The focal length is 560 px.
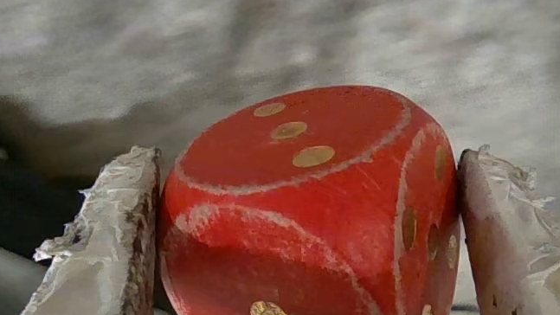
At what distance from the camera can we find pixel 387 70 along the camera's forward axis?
0.53m

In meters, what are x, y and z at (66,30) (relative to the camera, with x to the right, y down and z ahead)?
(-0.196, -0.115, 0.518)

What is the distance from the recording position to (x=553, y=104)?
53.9 centimetres

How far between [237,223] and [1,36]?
1.650 feet

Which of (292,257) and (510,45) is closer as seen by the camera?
(292,257)

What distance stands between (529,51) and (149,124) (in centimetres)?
36.1

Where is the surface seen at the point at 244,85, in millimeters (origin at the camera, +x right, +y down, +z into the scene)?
(-34, -66, 537)

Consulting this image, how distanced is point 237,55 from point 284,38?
0.05 metres

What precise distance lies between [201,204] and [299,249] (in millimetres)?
21

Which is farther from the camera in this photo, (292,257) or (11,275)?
(11,275)

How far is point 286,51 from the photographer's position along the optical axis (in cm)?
52.2

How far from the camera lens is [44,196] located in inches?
15.10

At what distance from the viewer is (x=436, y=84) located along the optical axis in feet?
1.75

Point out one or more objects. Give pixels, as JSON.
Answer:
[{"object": "red die", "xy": [310, 234]}]

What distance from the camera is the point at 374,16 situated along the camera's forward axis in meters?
0.51

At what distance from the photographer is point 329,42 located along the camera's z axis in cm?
51.7

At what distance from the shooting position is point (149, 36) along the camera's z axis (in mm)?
519

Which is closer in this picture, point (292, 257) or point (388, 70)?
point (292, 257)
